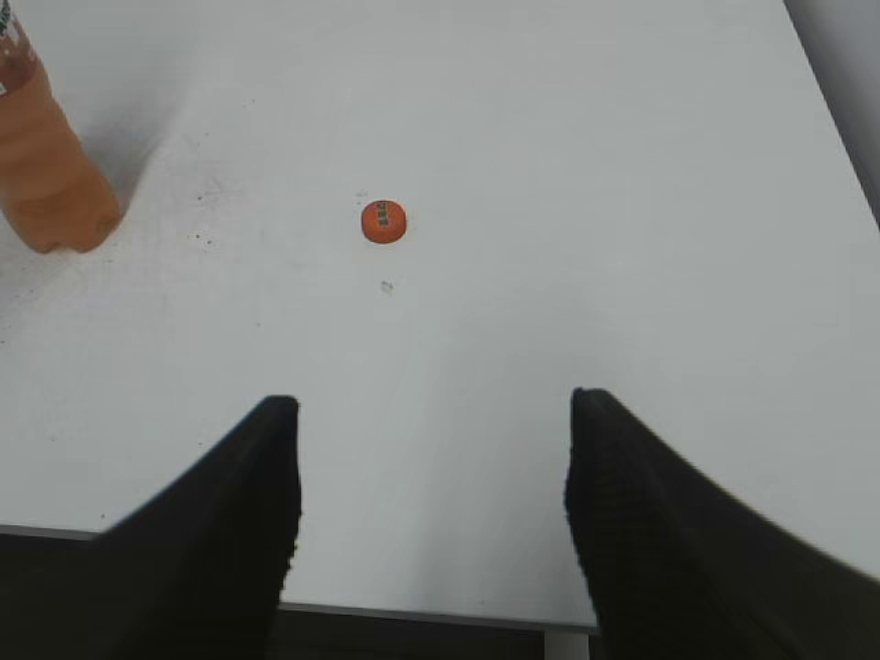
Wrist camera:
1. sideways + vertical offset from gripper axis to the orange label at pixel [19, 61]
(in cm) Format: JSON Count left and up as positive.
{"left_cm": 20.8, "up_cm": 4.3}
2. How far sideways must you move the gripper to be aligned with the bottle at pixel [59, 202]? (in cm) Format: JSON Positive means left.
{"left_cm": 21.8}
3. From the wrist camera view, how far is the small orange cap at pixel [382, 220] from the fingertips? (in cm) Format: JSON
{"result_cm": 32.7}
4. How much approach distance remains between the fingertips and the bottle at pixel [59, 202]? (in cm) Format: JSON
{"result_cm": 30.0}
